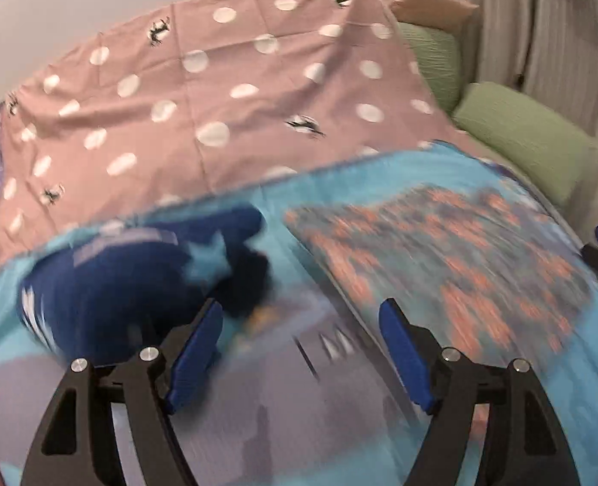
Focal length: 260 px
Q1. Nearer to camera: the point at 314,139, or the teal floral garment located at 450,252? Use a full sentence.
A1. In the depth comparison of the point at 314,139 and the teal floral garment located at 450,252, the closer one is the teal floral garment located at 450,252.

Q2. which is nearer, the blue blanket located at 292,453 or the point at 258,198
Use a full sentence.
A2. Comparing how far the blue blanket located at 292,453 and the point at 258,198 are from the camera, the nearer is the blue blanket located at 292,453.

Q3. Looking at this photo, what's the depth of the point at 363,191? Use a full sentence.
A3. The range from the camera to the point at 363,191 is 42.2 cm.

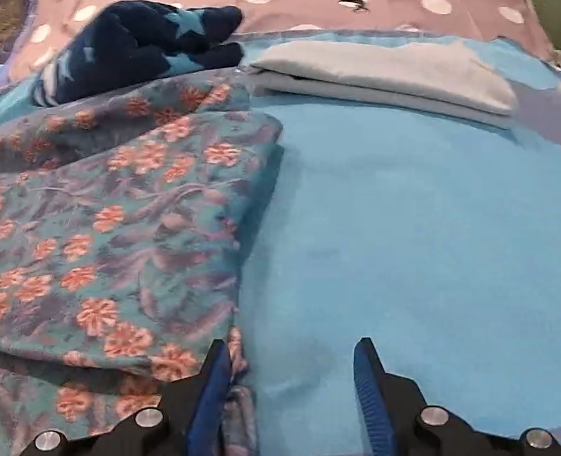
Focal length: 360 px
Q4. Nearer to camera: the point at 307,153, or the bed cover located at 476,258? Use a full sentence.
A4. In the depth comparison of the point at 307,153 and the bed cover located at 476,258, the closer one is the bed cover located at 476,258.

Q5. which is nearer, the point at 349,311 or the folded pale cloth located at 389,75
Use a full sentence.
A5. Comparing how far the point at 349,311 and the folded pale cloth located at 389,75 are from the camera, the nearer is the point at 349,311.

Q6. Looking at this photo, what's the depth of the point at 47,54? Use a full sentence.
A6. The range from the camera to the point at 47,54 is 74.2 cm.

